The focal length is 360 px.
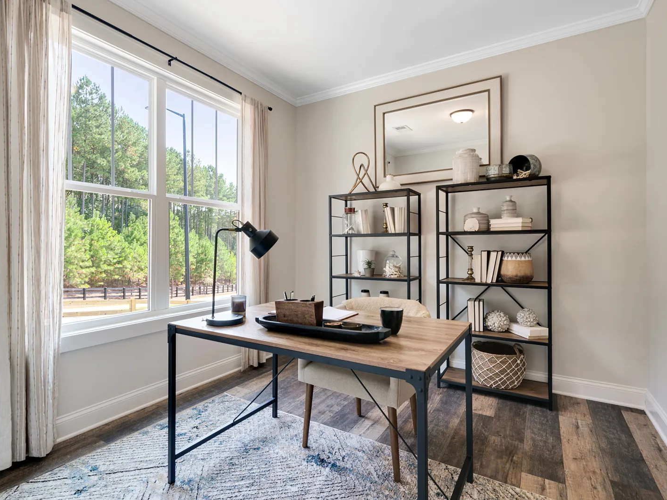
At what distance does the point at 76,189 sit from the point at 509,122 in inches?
128

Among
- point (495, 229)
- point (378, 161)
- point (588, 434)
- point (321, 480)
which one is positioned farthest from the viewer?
point (378, 161)

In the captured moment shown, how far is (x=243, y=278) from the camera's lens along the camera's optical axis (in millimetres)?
3352

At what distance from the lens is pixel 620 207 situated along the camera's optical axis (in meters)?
2.67

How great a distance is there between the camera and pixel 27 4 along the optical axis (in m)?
1.83

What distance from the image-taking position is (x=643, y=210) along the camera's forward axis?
8.58 ft

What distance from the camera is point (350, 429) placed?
2.24m

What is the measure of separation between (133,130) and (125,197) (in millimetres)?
498

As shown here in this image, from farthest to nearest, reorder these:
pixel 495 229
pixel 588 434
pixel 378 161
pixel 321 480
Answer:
pixel 378 161, pixel 495 229, pixel 588 434, pixel 321 480

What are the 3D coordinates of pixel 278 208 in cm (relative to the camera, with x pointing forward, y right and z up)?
(386, -60, 45)

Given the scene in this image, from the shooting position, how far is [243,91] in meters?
3.40

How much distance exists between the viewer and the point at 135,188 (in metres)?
2.56

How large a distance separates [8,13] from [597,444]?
155 inches

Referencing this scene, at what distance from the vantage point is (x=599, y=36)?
8.97ft

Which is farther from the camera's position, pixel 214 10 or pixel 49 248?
pixel 214 10

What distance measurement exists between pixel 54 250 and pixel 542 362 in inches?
137

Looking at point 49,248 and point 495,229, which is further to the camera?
point 495,229

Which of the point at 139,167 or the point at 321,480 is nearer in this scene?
the point at 321,480

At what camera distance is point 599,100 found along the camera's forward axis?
8.99 feet

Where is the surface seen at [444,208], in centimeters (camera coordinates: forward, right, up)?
(329, 99, 38)

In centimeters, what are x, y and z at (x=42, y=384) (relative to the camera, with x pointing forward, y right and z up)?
(187, -157, -73)

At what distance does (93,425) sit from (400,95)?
3602 millimetres

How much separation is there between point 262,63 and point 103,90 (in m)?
1.44
